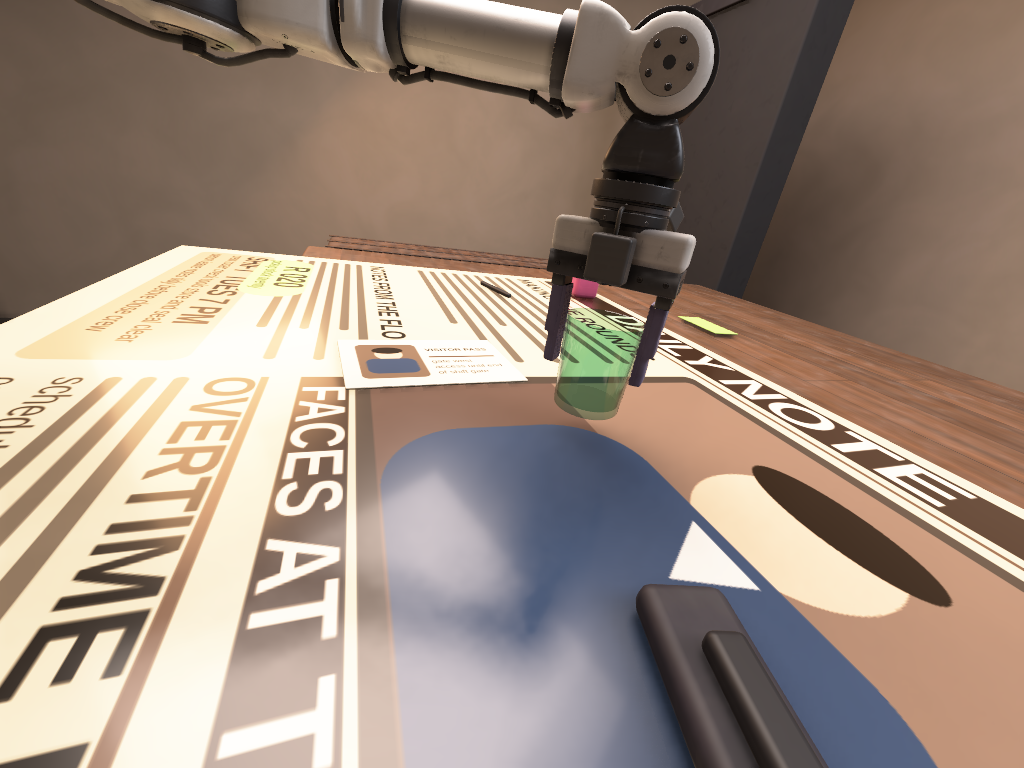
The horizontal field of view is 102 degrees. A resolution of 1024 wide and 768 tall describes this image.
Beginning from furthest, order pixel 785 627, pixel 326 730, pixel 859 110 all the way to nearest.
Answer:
pixel 859 110 → pixel 785 627 → pixel 326 730

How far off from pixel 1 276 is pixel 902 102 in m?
4.593

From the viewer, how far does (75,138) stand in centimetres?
191.7

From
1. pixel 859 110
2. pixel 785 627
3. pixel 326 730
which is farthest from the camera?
pixel 859 110

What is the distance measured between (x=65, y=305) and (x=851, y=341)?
1617 millimetres

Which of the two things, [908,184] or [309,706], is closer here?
[309,706]

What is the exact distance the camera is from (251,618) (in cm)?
21.1

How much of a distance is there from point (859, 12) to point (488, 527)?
3.516 meters

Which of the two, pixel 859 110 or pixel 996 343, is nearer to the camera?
pixel 996 343

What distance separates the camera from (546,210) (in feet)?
9.076

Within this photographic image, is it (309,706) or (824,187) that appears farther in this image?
(824,187)

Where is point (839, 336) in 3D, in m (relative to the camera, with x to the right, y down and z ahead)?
(0.924, -0.134, 1.170)

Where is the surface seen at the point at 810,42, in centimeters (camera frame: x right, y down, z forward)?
(104.7, -119.8, 145.4)

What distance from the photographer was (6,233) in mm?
1980

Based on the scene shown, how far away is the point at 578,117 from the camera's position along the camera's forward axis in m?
2.579

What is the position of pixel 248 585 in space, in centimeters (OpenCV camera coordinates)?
(-14.4, 11.0, 22.7)

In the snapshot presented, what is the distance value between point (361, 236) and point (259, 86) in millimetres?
806

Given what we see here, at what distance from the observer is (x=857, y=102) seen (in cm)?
230.1

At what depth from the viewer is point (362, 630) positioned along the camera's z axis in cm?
21.4

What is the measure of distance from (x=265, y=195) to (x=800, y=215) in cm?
316.1

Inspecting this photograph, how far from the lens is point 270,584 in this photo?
22.9 centimetres

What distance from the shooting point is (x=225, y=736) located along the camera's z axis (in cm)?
16.7

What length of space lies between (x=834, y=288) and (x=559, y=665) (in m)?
2.966
